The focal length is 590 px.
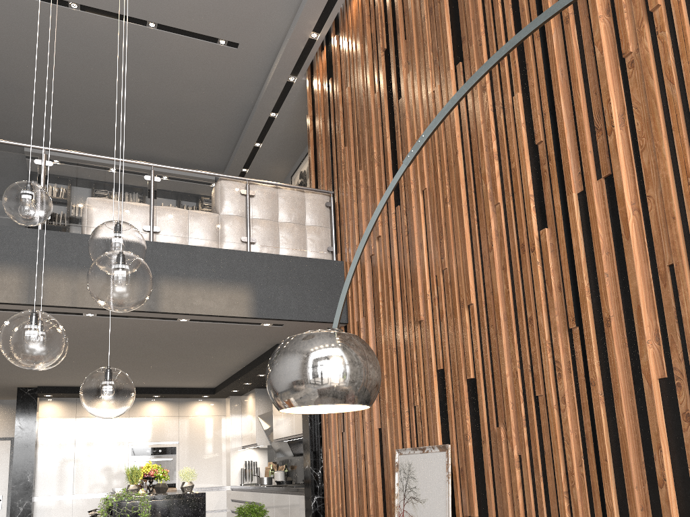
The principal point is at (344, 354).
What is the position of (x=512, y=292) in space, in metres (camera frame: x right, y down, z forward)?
(0.95, -0.35, 3.36)

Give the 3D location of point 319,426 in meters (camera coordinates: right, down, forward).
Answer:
(-0.26, 0.73, 5.97)

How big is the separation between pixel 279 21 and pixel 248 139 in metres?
1.96

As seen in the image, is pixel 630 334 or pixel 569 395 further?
pixel 569 395

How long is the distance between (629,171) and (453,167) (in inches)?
57.3

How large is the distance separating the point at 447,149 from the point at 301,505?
3.83m

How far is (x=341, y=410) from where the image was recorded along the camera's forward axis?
1.74 m

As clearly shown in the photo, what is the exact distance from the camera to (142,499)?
14.5ft

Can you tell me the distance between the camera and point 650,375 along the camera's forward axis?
2.47 m

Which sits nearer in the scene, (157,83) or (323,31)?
(323,31)

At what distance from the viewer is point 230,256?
16.8 ft

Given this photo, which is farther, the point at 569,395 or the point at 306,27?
the point at 306,27

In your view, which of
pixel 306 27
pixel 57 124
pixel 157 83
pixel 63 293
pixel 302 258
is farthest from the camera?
pixel 57 124

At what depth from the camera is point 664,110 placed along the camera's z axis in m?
2.50

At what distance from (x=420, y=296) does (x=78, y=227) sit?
22.0ft

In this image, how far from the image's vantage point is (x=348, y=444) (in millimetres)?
5344

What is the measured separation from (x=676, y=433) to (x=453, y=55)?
2.91 m

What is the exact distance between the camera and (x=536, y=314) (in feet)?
10.4

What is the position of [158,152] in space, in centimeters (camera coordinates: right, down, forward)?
(-271, -293, 855)

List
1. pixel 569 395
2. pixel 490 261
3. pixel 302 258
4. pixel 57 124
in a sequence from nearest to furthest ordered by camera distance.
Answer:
1. pixel 569 395
2. pixel 490 261
3. pixel 302 258
4. pixel 57 124

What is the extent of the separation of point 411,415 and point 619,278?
6.49ft

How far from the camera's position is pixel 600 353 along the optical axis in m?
2.77

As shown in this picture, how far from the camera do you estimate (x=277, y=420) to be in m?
7.61
